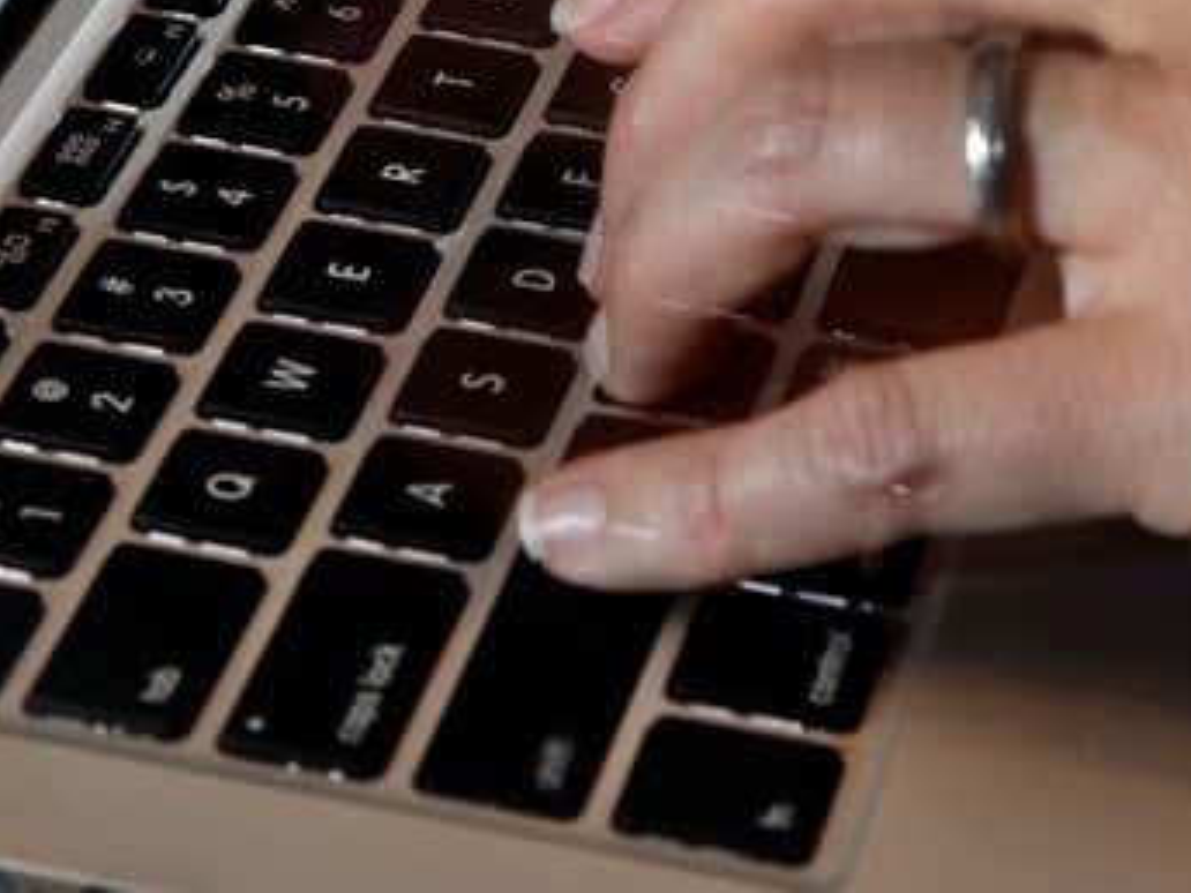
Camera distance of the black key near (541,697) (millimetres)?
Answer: About 436 mm.
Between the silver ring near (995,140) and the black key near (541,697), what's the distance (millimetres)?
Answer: Roughly 67 mm.
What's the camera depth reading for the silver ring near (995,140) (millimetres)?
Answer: 429 mm from the camera.
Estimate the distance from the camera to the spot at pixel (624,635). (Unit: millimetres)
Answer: Roughly 441 mm.
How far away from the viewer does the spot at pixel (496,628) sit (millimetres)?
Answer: Roughly 441 mm.
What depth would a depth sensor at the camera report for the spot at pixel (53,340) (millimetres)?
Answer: 470 mm or so.
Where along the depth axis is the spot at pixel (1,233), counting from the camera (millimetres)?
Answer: It's 482 mm away.
